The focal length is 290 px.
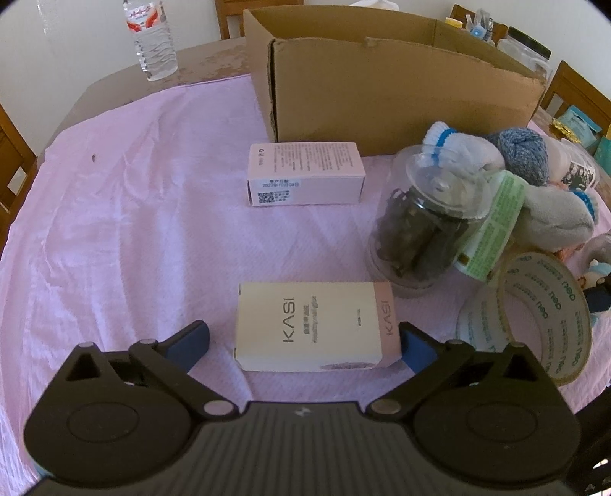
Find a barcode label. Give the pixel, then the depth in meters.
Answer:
(274,196), 0.187 meters

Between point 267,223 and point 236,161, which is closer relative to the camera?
point 267,223

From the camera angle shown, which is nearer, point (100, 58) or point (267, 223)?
point (267, 223)

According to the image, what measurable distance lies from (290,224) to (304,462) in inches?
6.14

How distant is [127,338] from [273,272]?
9.7cm

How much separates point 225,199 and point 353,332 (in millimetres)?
132

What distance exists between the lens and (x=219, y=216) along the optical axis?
0.620 feet

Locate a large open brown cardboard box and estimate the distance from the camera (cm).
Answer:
(401, 88), 17.0 cm

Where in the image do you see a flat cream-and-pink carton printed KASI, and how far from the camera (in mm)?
(313, 332), 123 mm

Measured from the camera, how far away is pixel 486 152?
171 mm

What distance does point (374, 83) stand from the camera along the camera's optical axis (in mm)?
164

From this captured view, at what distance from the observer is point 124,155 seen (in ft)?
0.76

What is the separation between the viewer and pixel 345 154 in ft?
0.61

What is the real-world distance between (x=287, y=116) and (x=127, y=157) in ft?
0.56

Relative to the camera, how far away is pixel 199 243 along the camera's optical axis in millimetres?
176

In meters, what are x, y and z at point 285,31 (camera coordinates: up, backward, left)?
(0.282, -0.273, 0.022)

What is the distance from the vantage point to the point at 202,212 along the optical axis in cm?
19.1

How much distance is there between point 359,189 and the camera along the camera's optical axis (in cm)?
18.5

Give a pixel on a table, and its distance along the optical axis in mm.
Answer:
[115,214], 190 mm

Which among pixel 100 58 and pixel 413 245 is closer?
pixel 413 245

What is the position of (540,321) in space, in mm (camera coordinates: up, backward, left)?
(-45, -142, -164)
